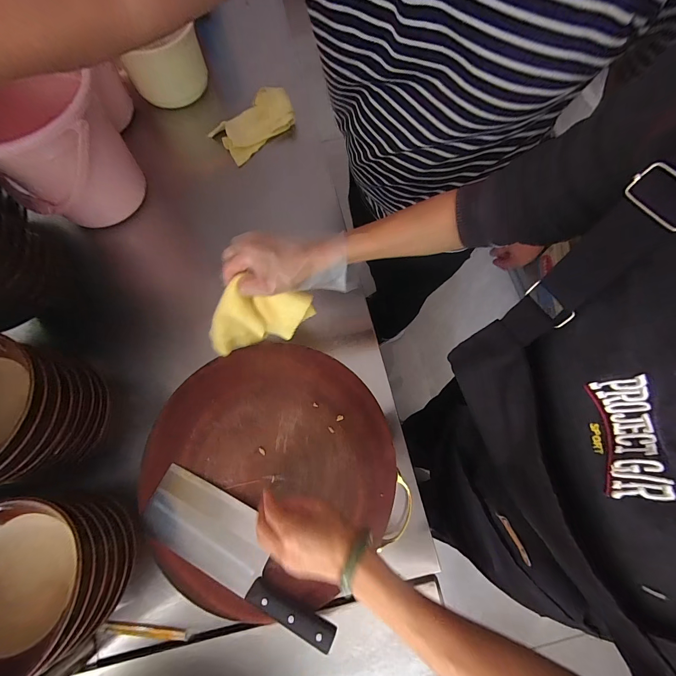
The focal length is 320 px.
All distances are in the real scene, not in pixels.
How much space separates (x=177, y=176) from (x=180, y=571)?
3.053 feet

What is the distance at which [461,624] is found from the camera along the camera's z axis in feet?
0.963

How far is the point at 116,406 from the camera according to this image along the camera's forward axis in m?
0.554

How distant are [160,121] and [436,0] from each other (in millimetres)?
815

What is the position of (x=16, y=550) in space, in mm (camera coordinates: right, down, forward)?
(-405, 268, 397)

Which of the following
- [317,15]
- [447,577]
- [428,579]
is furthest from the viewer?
[447,577]

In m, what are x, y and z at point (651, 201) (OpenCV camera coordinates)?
(0.167, -0.072, 0.168)

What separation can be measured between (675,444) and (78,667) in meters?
0.720

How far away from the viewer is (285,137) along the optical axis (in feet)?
2.687

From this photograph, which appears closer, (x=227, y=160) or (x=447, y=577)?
(x=227, y=160)

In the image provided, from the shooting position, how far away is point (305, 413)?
1.676 feet

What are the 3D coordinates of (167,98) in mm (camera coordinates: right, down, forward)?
(-453, -639, 840)

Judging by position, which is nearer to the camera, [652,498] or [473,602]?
[652,498]

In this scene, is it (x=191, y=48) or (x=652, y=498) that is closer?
(x=652, y=498)

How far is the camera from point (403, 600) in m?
0.308

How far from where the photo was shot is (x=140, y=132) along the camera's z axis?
787 millimetres

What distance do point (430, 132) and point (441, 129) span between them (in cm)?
1.7

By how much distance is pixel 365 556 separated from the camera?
1.111ft

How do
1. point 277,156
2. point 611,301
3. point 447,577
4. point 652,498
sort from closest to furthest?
point 652,498 < point 611,301 < point 277,156 < point 447,577

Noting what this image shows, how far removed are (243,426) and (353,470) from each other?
19.0 cm

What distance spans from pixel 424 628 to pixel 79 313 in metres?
0.761

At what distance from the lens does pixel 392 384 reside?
68.86 inches

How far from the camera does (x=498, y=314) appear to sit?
173.7 centimetres
